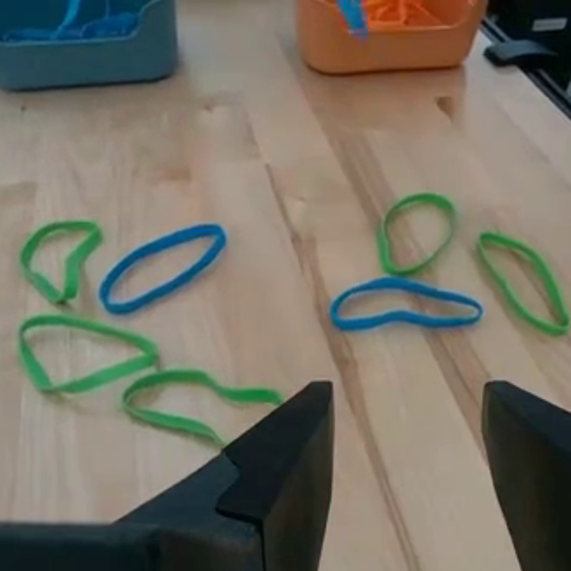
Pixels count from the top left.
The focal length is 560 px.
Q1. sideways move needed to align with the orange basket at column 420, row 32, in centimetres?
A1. The left/right displacement of the orange basket at column 420, row 32 relative to the tool tip is 3.5 cm right.

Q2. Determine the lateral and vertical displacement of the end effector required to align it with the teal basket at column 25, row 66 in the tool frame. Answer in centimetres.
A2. The in-plane displacement from the gripper axis to the teal basket at column 25, row 66 amounts to 24.7 cm left and 8.8 cm up.

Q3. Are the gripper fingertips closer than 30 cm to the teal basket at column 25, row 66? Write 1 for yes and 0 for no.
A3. 0

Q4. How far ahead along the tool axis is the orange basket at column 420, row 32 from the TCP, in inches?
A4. Depth-wise, along the approach, the orange basket at column 420, row 32 lies in front of the fingers by 14.7 in.

